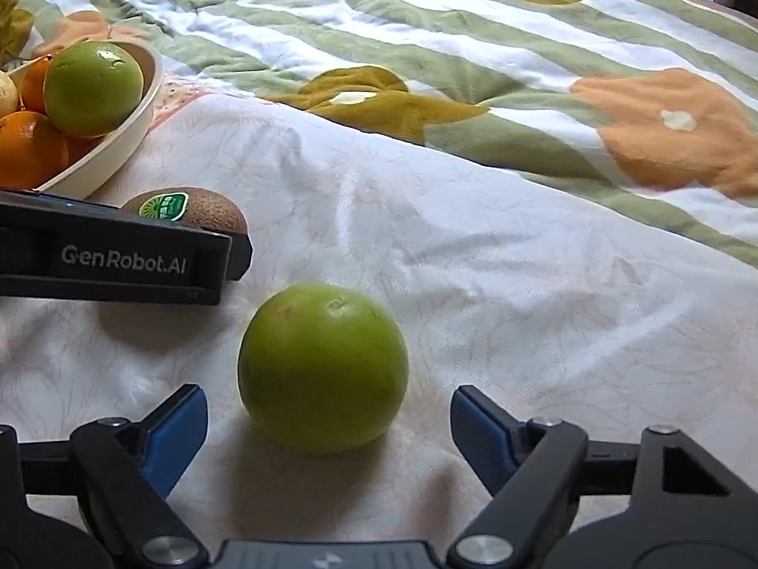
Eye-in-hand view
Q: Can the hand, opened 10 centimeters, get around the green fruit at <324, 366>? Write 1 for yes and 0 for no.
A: 1
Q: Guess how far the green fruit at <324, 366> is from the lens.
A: 14.4 centimeters
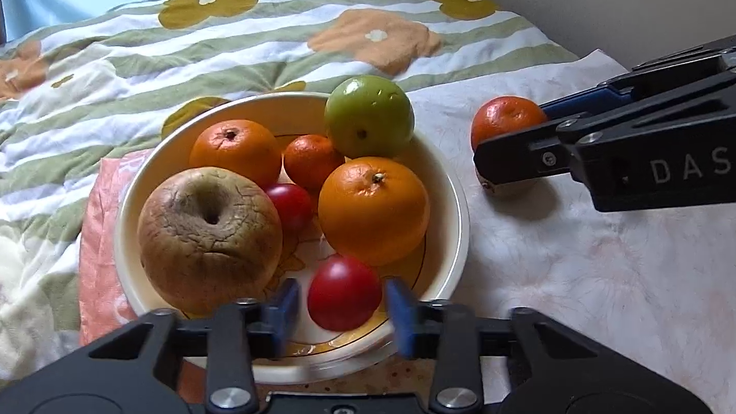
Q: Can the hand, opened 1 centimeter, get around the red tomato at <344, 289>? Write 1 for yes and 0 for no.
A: 0
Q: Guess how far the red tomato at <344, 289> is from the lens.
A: 14.2 centimeters
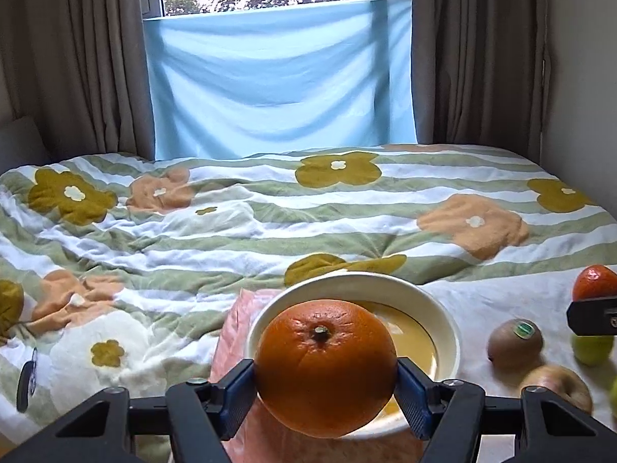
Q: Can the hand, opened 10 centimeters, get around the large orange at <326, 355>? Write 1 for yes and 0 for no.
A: 1
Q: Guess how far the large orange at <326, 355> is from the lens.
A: 12.3 centimeters
